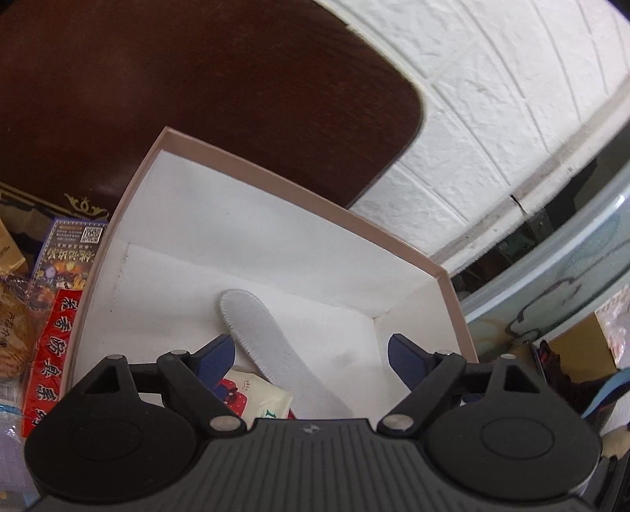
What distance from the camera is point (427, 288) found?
307 millimetres

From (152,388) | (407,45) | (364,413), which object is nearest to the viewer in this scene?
(152,388)

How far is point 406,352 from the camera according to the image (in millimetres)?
120

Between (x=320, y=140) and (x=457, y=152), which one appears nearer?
(x=320, y=140)

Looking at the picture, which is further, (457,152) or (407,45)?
(457,152)

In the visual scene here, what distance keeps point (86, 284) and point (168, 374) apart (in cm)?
4.4

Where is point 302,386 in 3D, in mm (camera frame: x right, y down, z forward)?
(-7, 101, 236)

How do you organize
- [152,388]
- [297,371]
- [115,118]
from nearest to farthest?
[152,388]
[115,118]
[297,371]

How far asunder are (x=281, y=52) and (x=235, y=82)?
1.26 inches

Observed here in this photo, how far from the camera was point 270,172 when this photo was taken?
178mm

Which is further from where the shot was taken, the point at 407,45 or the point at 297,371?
the point at 297,371

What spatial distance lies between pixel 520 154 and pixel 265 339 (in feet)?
1.100

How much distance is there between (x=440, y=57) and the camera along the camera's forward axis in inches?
6.74

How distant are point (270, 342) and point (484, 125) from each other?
28.8 centimetres

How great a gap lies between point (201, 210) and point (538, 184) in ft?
1.204

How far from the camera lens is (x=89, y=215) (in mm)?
185

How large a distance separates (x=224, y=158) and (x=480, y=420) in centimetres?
17.5

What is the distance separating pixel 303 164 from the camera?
191mm

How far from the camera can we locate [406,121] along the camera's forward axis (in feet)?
0.561

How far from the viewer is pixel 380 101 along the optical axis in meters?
0.159

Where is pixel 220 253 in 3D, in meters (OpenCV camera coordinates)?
(-0.074, -0.012, 0.234)

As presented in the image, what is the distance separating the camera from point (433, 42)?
161mm

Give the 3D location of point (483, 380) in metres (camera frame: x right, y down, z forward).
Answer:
(0.057, 0.037, 0.079)
